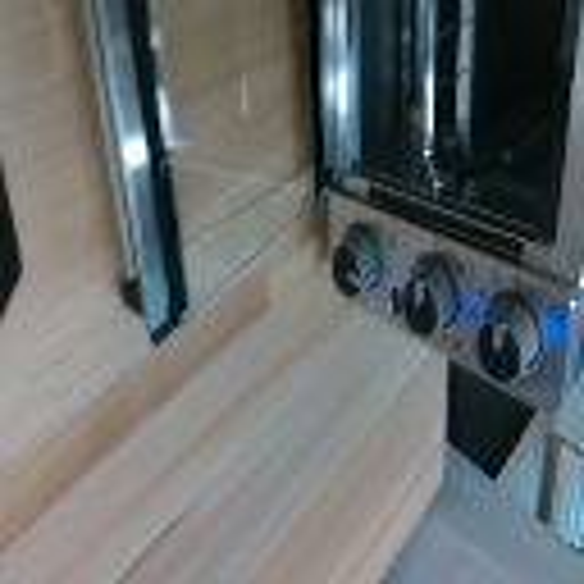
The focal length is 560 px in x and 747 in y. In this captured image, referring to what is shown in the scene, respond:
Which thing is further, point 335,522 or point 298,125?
point 335,522

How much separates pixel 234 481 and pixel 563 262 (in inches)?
11.06

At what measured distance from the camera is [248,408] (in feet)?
1.53

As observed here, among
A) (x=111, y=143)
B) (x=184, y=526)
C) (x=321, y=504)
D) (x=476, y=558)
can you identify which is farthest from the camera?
(x=476, y=558)

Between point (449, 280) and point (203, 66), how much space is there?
20.0 cm

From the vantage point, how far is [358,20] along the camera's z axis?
1.402 ft

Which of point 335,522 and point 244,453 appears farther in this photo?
point 335,522

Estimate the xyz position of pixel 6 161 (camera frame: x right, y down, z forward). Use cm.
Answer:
(-14.6, -4.9, 29.1)

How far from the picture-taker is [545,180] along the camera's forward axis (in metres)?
0.41

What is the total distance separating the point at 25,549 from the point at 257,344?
19.6 cm

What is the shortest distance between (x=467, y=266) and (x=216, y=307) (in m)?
0.18

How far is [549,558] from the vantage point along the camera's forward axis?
76.1 centimetres

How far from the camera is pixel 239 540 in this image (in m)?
0.49

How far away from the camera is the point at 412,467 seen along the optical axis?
2.390 feet

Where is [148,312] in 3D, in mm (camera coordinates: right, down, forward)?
(-83, 10, 325)

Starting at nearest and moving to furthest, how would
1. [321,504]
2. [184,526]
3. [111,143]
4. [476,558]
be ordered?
1. [111,143]
2. [184,526]
3. [321,504]
4. [476,558]

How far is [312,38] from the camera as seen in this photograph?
1.342ft

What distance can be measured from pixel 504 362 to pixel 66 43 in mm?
300

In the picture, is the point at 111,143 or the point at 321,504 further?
the point at 321,504

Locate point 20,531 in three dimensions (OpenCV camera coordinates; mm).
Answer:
(-162, 107, 338)

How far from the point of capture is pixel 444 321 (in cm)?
39.9

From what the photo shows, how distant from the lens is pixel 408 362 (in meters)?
0.66

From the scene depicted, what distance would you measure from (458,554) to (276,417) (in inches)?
16.12
